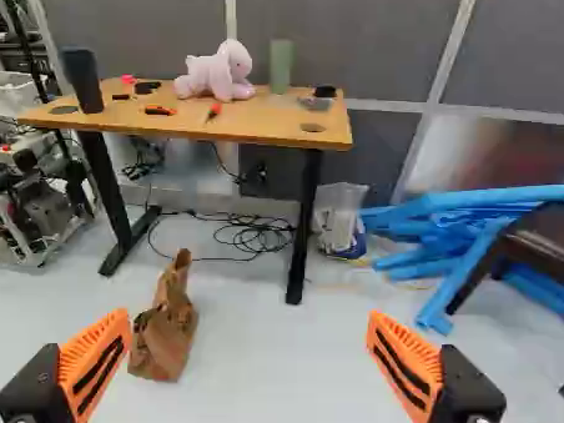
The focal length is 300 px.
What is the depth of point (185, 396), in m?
0.98
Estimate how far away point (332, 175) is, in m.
1.56
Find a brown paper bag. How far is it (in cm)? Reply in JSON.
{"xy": [164, 327], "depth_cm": 92.7}
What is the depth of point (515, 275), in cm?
132.2
